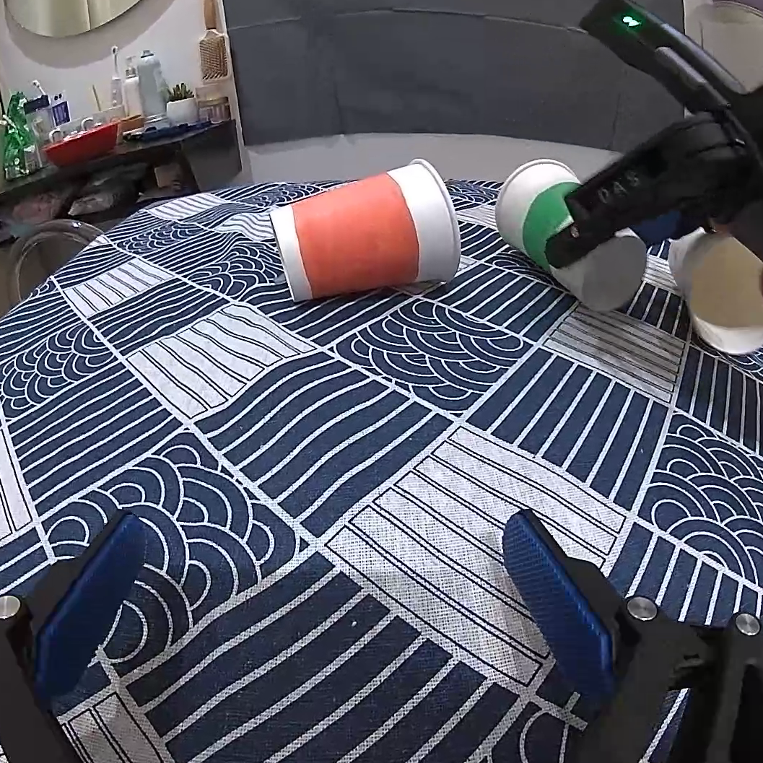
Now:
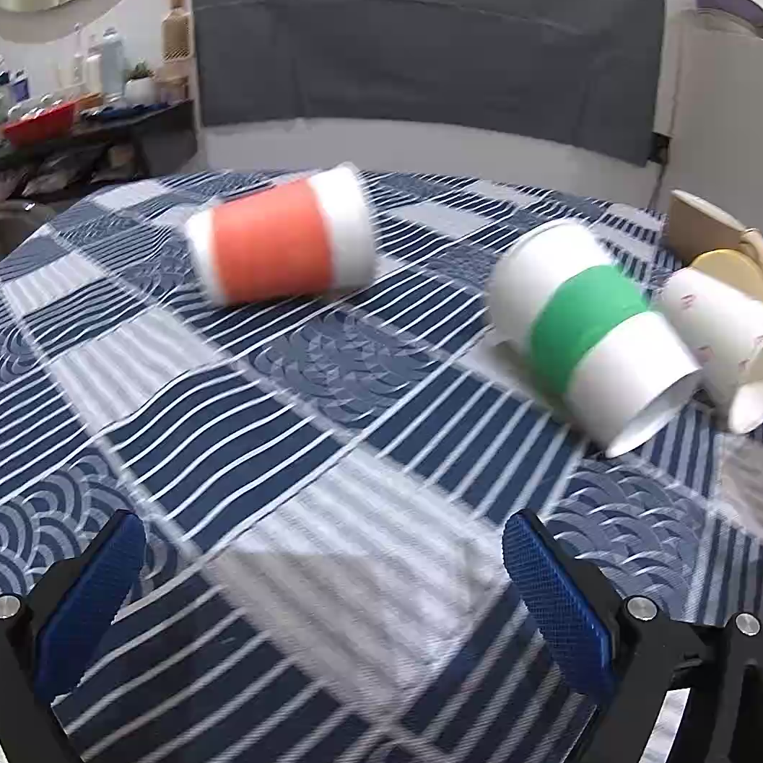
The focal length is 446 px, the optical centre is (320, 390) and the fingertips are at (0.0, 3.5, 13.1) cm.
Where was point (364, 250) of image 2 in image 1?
[449, 242]
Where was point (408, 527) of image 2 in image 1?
[525, 498]
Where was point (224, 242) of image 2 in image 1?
[310, 235]
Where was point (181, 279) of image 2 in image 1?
[256, 279]
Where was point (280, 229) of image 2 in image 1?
[366, 221]
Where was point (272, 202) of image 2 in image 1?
[356, 195]
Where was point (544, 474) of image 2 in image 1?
[638, 446]
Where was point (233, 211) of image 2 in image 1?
[317, 205]
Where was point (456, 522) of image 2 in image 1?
[567, 493]
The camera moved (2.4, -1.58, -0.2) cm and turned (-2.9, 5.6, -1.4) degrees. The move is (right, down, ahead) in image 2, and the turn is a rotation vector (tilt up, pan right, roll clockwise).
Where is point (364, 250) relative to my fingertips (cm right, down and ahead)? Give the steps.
Match in image 1: (449, 242)
Lens distortion: too large to triangulate
Estimated depth ≈ 21.9 cm
Right of the camera ≈ 2.3 cm
Down from the camera ≈ -7.1 cm
Offset = (right, down, depth) - fingertips = (2.3, -7.1, 21.9) - (0.0, 3.5, 13.1) = (2.3, -10.6, 8.8) cm
If I closed now, would that point be between the fingertips? no
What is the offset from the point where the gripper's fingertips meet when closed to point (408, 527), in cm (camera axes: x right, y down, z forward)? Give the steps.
Match in image 1: (525, 498)
Lens distortion: too large to triangulate
Estimated depth ≈ 14.4 cm
Right of the camera ≈ 3.0 cm
Down from the camera ≈ 4.6 cm
Offset = (right, down, depth) - fingertips = (3.0, 4.6, 14.4) - (0.0, 3.5, 13.1) = (3.0, 1.1, 1.3) cm
If I closed now, would that point be between the fingertips? maybe
